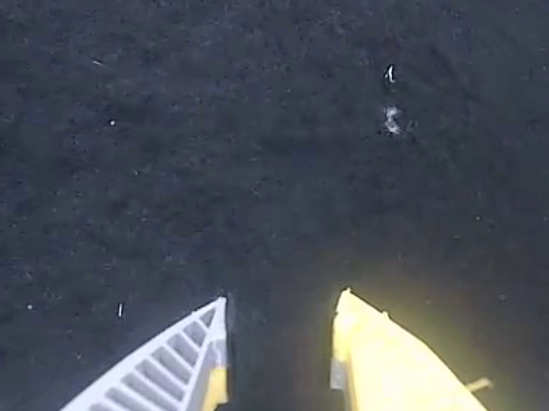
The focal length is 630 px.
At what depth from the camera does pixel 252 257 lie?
0.195 metres

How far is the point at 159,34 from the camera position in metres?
0.207

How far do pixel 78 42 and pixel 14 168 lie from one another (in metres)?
0.045

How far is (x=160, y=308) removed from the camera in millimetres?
180

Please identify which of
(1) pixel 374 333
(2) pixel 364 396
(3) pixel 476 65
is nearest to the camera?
(2) pixel 364 396

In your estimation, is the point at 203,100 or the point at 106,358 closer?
the point at 106,358

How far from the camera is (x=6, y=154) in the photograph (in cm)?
17.8

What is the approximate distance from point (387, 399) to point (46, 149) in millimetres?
124

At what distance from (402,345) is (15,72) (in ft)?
0.442

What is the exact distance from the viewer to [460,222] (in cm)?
22.9

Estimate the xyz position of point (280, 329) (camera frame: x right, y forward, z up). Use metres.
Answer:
(0.002, 0.191, -0.038)

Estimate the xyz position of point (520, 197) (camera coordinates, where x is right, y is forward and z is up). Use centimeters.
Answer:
(9.6, 24.4, 0.3)

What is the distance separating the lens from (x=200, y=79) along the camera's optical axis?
0.208m

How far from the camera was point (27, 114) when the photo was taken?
0.184m

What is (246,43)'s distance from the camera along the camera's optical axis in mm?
218

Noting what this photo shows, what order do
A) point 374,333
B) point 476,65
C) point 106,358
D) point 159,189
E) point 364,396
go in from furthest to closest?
point 476,65 → point 159,189 → point 106,358 → point 374,333 → point 364,396

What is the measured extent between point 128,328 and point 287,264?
0.171ft

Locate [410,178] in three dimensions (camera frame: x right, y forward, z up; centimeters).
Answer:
(4.9, 22.7, 1.0)

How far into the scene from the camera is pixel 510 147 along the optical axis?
0.250 m

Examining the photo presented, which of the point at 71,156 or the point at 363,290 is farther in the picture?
the point at 363,290

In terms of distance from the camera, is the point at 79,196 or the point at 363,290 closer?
the point at 79,196

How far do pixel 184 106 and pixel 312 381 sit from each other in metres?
0.094

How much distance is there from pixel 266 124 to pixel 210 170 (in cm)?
2.7
